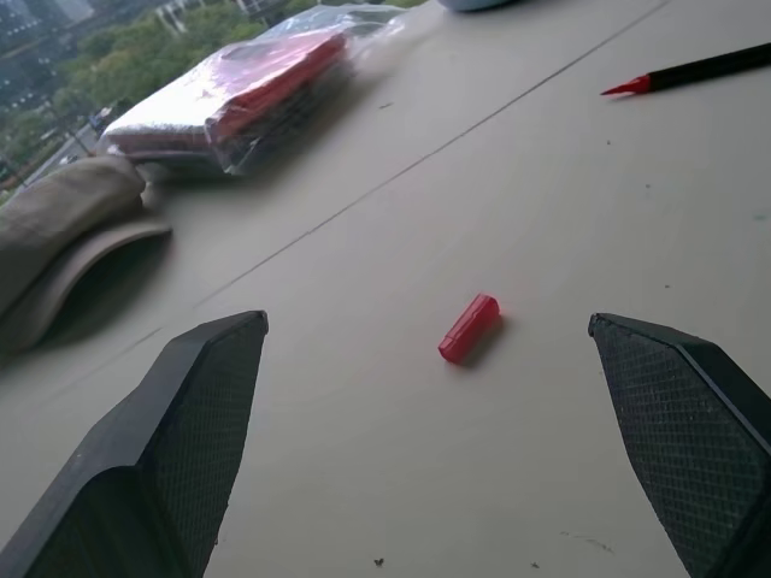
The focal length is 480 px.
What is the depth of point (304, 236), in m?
0.311
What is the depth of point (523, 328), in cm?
18.9
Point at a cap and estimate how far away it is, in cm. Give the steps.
Location: (469, 328)
Endpoints: (445, 356), (495, 300)
Size in pixels = √((495 - 445)² + (356 - 300)²) = 75 px
Physical size ≈ 3.1 cm
Depth = focal length · physical size / size in pixels = 480 · 3.1 / 75 = 19.8 cm
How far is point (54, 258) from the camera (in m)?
0.351
